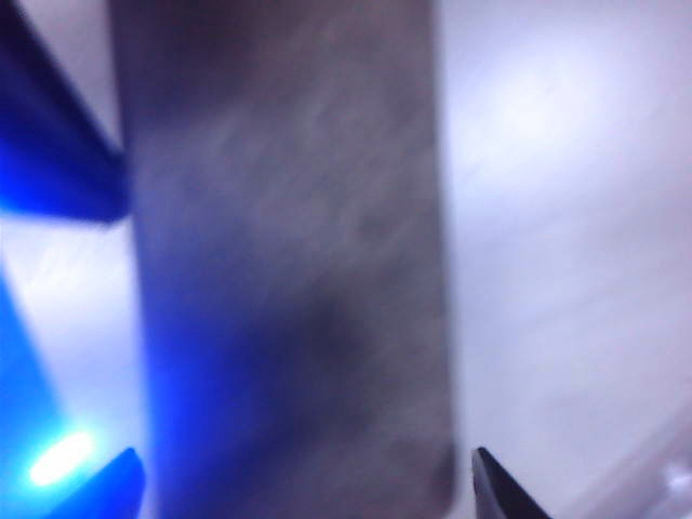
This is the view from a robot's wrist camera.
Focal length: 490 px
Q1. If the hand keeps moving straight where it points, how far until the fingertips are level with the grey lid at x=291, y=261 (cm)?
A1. Roughly 5.5 cm.

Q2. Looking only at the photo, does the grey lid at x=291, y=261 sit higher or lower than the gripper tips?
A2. Higher.

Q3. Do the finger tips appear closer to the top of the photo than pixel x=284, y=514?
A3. Yes.

